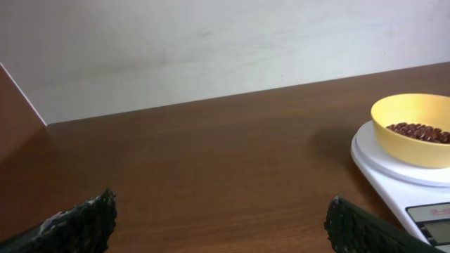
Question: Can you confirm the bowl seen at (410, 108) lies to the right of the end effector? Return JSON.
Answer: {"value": true}

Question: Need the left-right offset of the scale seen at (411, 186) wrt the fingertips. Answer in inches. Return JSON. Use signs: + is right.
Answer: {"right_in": 8.8}

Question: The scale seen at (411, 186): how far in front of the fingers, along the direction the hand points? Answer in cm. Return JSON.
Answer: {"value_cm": 14.2}

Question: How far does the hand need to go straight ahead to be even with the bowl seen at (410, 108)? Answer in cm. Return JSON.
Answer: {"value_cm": 23.9}

